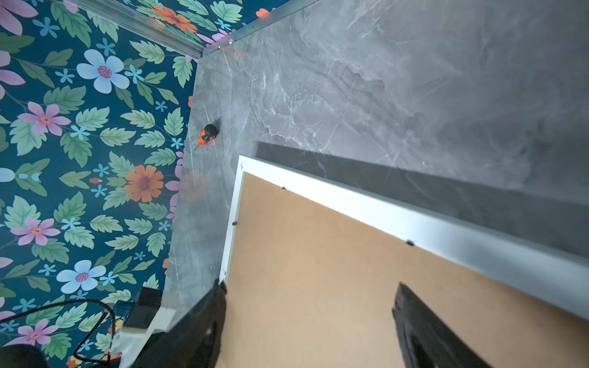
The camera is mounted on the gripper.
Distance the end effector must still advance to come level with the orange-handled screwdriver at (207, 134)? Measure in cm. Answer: ~33.5cm
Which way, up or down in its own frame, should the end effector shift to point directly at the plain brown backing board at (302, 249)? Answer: down
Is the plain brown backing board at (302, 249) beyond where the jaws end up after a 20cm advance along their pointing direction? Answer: no
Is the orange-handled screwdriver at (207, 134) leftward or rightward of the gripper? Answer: left
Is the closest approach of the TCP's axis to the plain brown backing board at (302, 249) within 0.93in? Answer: no
